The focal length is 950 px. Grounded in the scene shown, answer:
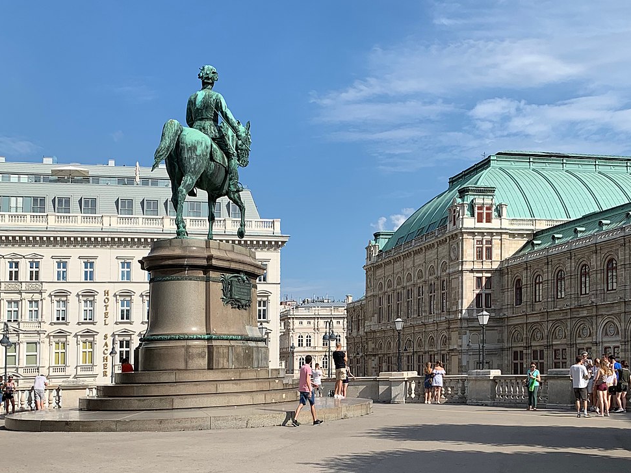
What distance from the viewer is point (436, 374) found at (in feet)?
126

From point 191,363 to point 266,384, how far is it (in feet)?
6.82

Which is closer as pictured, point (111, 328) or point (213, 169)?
point (213, 169)

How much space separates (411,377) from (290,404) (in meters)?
20.8

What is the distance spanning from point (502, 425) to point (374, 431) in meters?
4.08

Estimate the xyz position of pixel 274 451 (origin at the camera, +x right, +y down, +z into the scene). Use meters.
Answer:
(-0.71, 3.73, 16.44)

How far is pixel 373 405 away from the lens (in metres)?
36.3

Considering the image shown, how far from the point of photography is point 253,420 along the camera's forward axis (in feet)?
66.3

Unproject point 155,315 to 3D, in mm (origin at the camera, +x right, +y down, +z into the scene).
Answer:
(-3904, 1928, 23145)

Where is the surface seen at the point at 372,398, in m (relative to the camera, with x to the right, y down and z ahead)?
(2.42, 6.94, 40.55)

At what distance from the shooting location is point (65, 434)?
19.5 m

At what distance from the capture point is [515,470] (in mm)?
14196

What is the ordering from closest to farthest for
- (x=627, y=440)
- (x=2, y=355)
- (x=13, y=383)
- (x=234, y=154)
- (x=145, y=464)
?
1. (x=145, y=464)
2. (x=627, y=440)
3. (x=234, y=154)
4. (x=13, y=383)
5. (x=2, y=355)

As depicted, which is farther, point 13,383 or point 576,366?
point 13,383

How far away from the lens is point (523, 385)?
3490 centimetres

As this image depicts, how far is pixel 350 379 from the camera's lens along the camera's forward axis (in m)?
41.6

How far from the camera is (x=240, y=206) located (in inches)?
1039

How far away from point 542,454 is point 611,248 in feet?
182

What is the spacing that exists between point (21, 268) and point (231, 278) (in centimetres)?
5916

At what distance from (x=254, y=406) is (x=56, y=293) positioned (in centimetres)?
6039

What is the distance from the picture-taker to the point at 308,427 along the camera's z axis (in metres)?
20.7

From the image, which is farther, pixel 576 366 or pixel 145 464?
pixel 576 366

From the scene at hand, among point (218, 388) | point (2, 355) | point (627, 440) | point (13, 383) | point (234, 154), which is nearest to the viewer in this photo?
point (627, 440)
